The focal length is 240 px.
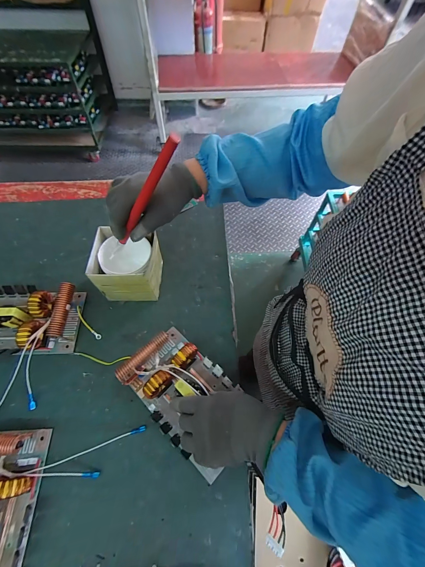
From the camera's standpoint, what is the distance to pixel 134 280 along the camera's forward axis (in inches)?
16.84

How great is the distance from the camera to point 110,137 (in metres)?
2.388

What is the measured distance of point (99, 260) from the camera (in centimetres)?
43.8

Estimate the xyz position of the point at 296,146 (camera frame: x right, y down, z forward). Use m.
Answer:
(0.113, -0.186, 0.327)

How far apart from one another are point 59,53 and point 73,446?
2.701 metres

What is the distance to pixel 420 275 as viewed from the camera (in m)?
0.158

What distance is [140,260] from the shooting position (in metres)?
0.515

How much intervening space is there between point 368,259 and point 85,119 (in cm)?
251.1

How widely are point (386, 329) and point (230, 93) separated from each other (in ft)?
7.228

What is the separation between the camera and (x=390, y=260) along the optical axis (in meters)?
0.177

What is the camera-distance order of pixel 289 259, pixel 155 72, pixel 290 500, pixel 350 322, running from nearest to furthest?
pixel 350 322 < pixel 290 500 < pixel 289 259 < pixel 155 72

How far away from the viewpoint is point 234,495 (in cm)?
36.3

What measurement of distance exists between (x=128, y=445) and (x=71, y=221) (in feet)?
1.755

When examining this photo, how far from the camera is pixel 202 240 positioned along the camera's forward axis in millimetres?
594

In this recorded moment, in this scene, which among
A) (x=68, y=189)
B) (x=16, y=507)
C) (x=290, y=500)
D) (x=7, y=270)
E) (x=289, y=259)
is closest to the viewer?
(x=290, y=500)

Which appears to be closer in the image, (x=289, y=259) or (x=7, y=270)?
(x=7, y=270)

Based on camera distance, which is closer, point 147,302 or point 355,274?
point 355,274

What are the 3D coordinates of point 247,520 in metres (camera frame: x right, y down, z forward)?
(0.051, 0.344, 0.351)

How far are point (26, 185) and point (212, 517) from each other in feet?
2.955

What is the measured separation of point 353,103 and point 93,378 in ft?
1.787

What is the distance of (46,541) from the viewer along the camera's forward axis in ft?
1.128

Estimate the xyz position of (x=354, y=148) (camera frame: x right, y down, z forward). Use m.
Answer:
(0.143, -0.136, 0.243)

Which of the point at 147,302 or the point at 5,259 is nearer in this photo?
the point at 147,302
